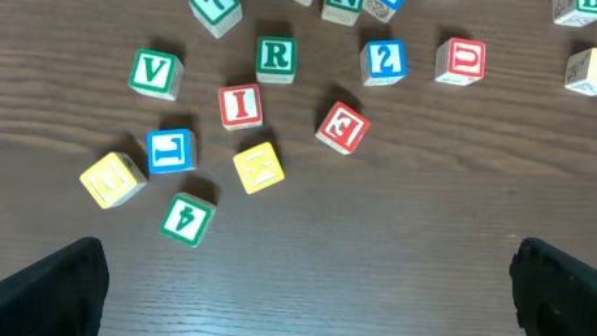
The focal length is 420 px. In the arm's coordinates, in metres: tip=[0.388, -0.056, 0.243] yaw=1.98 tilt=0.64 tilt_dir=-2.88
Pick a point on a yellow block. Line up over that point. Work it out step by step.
Yellow block: at (260, 173)
Spot straight below the gripper: (270, 209)
Error right in the picture: about -0.009 m
Error up in the picture: about 0.028 m
Picture right, in the arm's axes = (cos(yaw), sin(yaw)) = (cos(1.98), sin(1.98)) = (-0.398, 0.917)
Picture up, in the arm's axes = (-sin(yaw), cos(yaw)) = (-0.917, -0.398)
Move = error right * picture right + error up * picture up = -0.009 * (-0.398, 0.917) + 0.028 * (-0.917, -0.398) = (-0.022, -0.019) m
New position = tip + move = (0.388, -0.056) + (-0.022, -0.019) = (0.366, -0.075) m
Distance to move = sqrt((-0.022)^2 + (-0.019)^2) = 0.029 m
Already lined up (within 0.02 m)? 0.029 >= 0.02, so no
